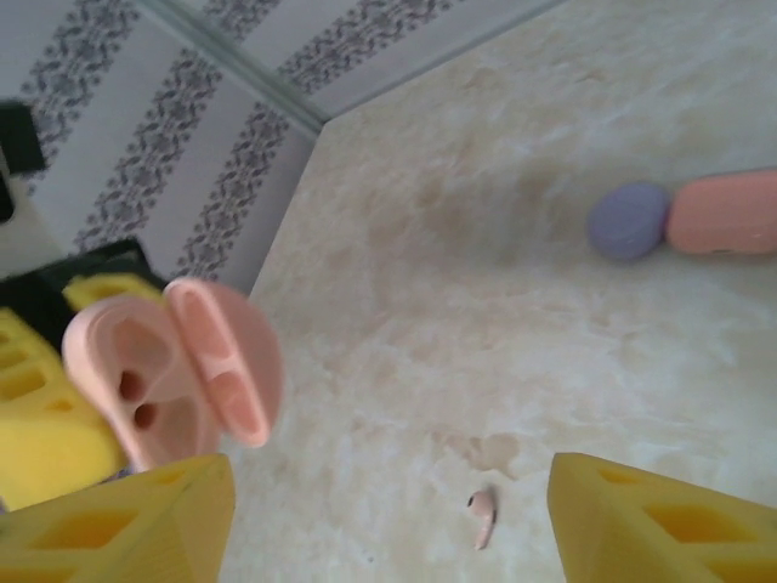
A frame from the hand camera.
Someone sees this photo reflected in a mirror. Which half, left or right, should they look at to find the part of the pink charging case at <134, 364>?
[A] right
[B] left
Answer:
A
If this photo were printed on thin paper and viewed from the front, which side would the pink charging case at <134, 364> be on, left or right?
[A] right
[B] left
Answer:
B
